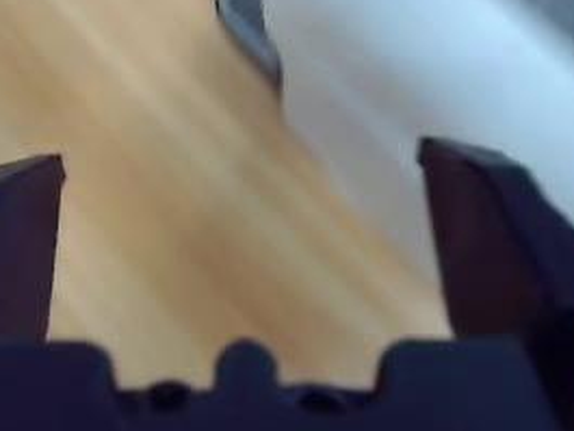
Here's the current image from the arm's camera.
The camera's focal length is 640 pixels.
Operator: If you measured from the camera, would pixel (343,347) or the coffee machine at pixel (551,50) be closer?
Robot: I'd say the coffee machine at pixel (551,50).
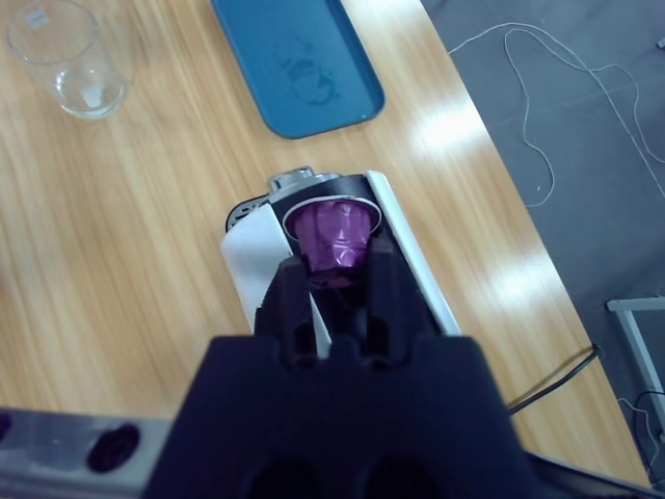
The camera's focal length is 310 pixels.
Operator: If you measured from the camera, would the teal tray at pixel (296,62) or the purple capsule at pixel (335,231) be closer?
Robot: I'd say the purple capsule.
